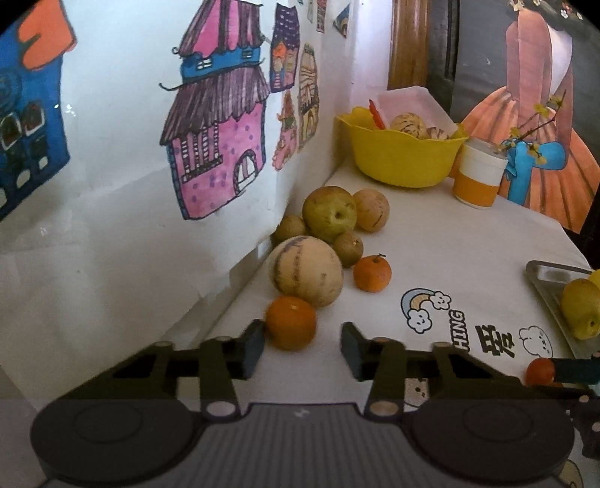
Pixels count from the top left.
which is nearer, pixel (484, 116) or pixel (458, 244)
Answer:
Pixel (458, 244).
which is nearer, pixel (383, 324) or pixel (185, 202)
Answer:
Pixel (185, 202).
which is nearer, pixel (438, 93) or pixel (536, 257)
Answer:
Pixel (536, 257).
Quick check: how far is pixel (484, 116) from pixel (185, 202), in cm?
Answer:
Around 79.6 cm.
